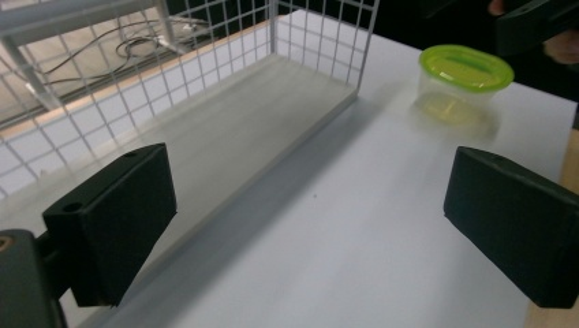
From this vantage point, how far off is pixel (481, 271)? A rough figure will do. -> 24 centimetres
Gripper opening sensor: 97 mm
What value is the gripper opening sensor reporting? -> The gripper opening sensor reads 97 mm.
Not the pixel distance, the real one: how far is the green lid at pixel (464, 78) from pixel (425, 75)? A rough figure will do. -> 4 centimetres
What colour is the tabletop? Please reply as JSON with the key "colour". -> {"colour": "white"}
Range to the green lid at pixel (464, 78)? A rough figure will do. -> 36 centimetres
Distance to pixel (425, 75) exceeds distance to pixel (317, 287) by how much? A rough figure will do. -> 15 centimetres
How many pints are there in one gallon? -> Eight pints
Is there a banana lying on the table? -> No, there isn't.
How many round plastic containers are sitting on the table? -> There is one round plastic container on the table.
